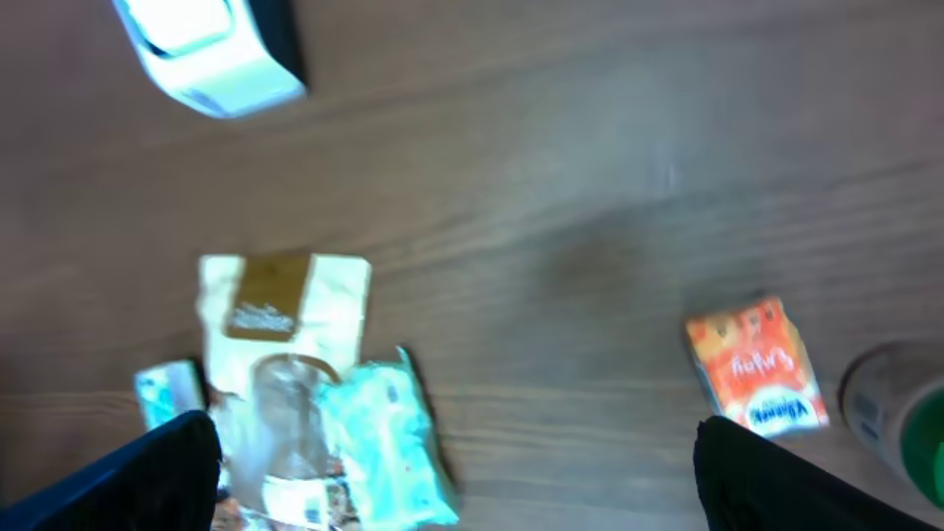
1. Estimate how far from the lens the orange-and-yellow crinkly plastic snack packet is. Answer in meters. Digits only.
0.266
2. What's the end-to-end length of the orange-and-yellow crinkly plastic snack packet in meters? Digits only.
0.074
